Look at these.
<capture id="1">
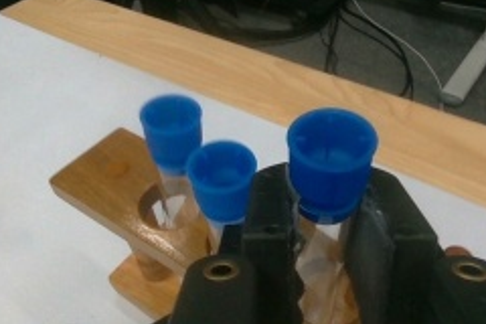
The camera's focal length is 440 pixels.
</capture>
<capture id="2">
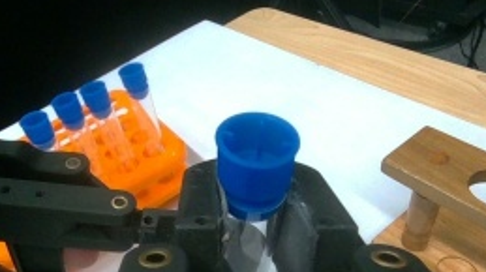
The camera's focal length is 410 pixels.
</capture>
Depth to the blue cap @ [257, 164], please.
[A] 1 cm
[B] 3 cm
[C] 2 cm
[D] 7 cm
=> [D]
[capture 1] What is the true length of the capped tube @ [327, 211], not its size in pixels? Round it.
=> 2 cm
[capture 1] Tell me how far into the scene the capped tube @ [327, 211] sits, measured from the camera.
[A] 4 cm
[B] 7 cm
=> [B]
